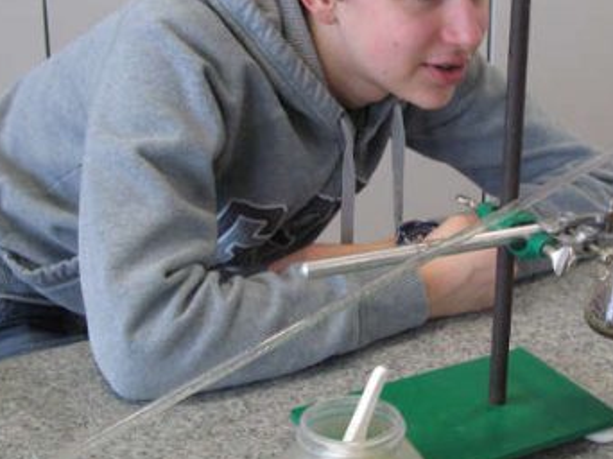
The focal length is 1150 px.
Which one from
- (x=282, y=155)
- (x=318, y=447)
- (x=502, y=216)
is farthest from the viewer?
(x=282, y=155)

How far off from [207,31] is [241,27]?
0.05 m

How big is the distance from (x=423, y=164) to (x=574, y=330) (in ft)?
4.89

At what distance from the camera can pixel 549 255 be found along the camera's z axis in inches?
31.6

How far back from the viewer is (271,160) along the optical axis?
1213 millimetres

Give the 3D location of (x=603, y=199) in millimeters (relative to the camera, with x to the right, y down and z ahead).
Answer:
(341, -34, 1304)

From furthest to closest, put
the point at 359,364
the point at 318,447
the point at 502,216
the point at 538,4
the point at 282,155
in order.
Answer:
the point at 538,4
the point at 282,155
the point at 359,364
the point at 502,216
the point at 318,447

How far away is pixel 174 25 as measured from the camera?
3.61 feet

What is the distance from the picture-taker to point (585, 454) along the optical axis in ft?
2.84

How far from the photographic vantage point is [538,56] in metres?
2.65

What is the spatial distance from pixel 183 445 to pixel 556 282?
46 cm

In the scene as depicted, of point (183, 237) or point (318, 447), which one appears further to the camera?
point (183, 237)

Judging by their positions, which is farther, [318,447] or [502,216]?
[502,216]

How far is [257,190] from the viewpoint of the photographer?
4.06ft

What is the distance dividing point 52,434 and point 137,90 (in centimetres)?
31

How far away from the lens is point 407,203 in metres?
2.55

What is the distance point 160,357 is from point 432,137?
0.61m

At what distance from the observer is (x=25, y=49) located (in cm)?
207

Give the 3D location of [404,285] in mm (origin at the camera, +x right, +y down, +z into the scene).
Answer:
(89, 51, 1047)

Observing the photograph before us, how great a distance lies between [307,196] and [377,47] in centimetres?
23

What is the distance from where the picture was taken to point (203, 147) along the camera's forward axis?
3.41ft

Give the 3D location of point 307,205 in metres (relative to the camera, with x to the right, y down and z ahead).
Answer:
(0.00, -0.03, 1.31)

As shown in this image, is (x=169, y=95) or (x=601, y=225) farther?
(x=169, y=95)
